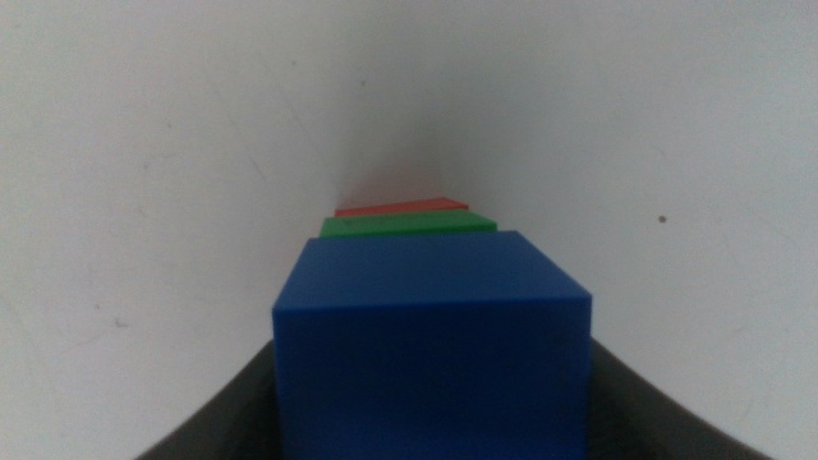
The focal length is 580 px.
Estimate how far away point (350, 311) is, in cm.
10.0
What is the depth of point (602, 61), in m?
0.256
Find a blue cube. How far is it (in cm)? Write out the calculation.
Pixel: (432, 334)
Endpoints: (275, 345), (589, 345)
Size in the image = 589 - 275 = 314 px
Physical size ≈ 5.5 cm
Depth = focal length · physical size / size in the image = 580 · 5.5 / 314 = 10.2 cm
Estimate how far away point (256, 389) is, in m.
0.094
